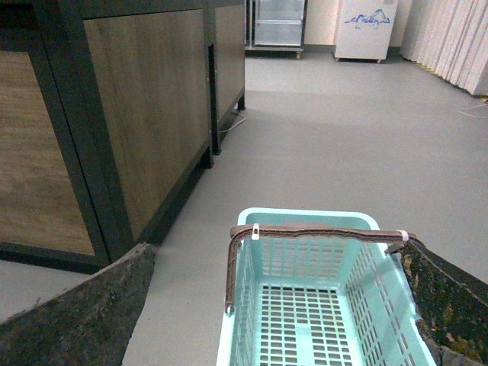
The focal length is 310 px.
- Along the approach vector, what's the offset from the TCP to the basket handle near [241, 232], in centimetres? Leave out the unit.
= 26.9
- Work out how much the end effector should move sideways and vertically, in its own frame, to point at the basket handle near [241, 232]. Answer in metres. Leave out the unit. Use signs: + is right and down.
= (-0.013, 0.209)
